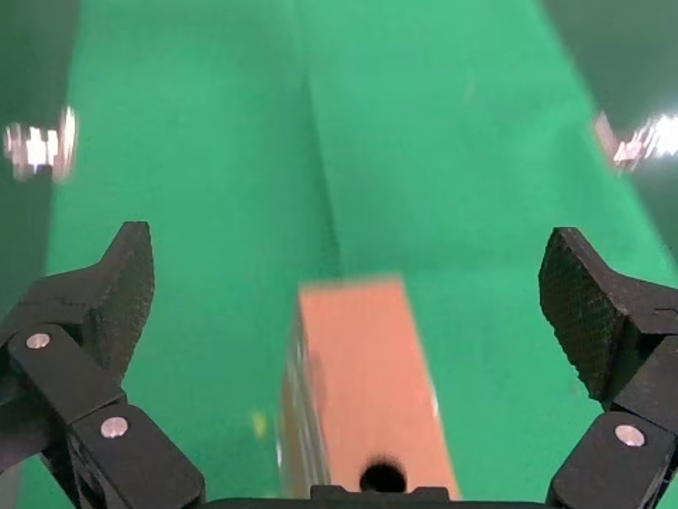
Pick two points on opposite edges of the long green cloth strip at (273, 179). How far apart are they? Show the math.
Physical size ≈ 56.0 cm
Edge pixels: (73, 178), (625, 183)
Apparent size = √((625 − 73)² + (183 − 178)²) = 552 px
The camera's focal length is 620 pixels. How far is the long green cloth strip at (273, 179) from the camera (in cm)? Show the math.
Distance from the camera = focal length × physical size ÷ apparent size = 620 × 56.0 ÷ 552 = 62.9 cm
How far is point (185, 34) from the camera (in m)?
0.72
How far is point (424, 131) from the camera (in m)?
0.66
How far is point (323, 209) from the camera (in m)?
0.59
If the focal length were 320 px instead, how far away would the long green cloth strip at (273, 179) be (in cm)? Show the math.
Distance from the camera = focal length × physical size ÷ apparent size = 320 × 56.0 ÷ 552 = 32.5 cm
